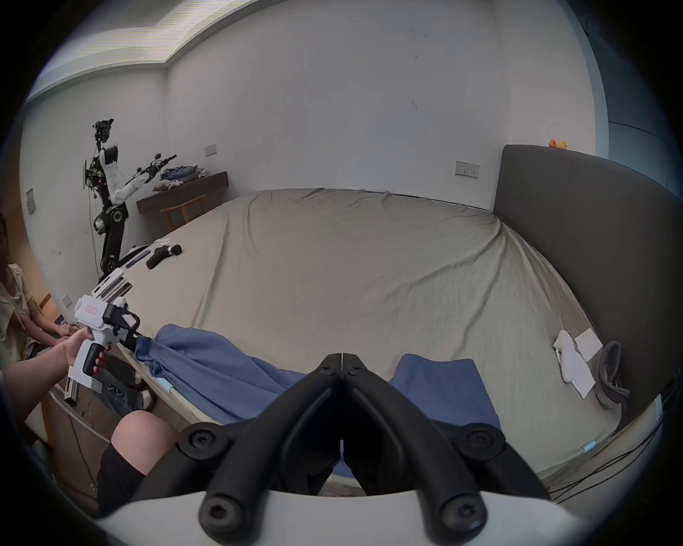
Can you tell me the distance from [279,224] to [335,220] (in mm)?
258

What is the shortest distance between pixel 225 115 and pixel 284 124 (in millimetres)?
654

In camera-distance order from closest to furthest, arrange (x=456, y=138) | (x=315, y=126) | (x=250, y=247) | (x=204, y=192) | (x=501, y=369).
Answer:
1. (x=501, y=369)
2. (x=250, y=247)
3. (x=456, y=138)
4. (x=315, y=126)
5. (x=204, y=192)

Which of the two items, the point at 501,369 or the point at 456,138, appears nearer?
the point at 501,369

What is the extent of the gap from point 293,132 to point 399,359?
5.190 feet

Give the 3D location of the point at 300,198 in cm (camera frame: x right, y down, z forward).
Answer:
(-26.8, -49.0, 124.6)

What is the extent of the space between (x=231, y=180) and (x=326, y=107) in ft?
3.593

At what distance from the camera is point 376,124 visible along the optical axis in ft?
3.600

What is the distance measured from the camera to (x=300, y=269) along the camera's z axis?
565 mm

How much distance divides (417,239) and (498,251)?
344mm

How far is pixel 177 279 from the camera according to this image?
53.4cm

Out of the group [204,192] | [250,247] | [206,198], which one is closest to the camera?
[250,247]

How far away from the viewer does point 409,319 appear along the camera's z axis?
399 mm

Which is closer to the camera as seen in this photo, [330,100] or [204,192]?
[330,100]

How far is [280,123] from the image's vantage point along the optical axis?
1218 mm

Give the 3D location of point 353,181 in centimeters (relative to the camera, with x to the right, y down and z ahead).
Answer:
(8.6, -67.0, 136.7)

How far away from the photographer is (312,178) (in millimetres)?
1433

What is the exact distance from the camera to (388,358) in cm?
32.7

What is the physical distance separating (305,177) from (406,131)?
814 mm

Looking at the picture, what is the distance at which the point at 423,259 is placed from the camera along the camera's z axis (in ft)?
1.951

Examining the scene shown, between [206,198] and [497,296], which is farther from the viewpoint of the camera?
[206,198]

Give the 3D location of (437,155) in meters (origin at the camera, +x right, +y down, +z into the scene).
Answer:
(0.640, -0.786, 1.106)

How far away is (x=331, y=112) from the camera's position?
3.639 feet
